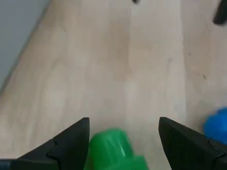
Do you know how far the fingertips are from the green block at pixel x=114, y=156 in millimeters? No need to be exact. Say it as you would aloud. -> Twenty-three millimetres.
